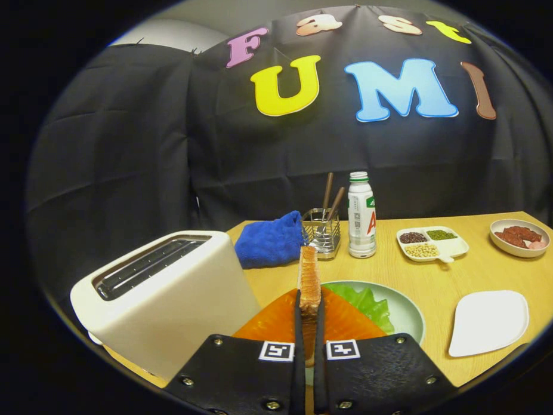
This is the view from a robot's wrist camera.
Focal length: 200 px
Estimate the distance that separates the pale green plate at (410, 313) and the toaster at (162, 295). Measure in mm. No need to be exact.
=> 271 millimetres
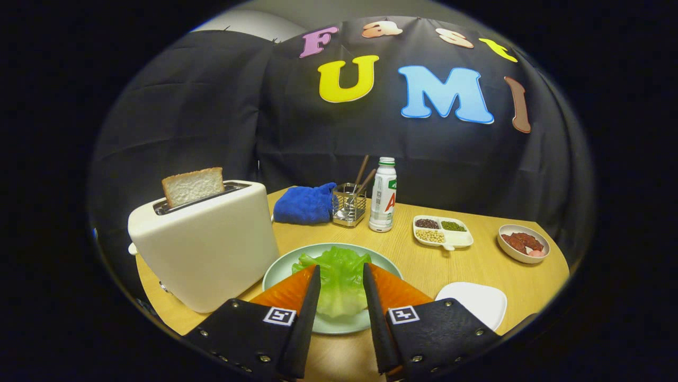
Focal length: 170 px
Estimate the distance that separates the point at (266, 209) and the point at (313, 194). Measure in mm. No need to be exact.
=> 260 millimetres
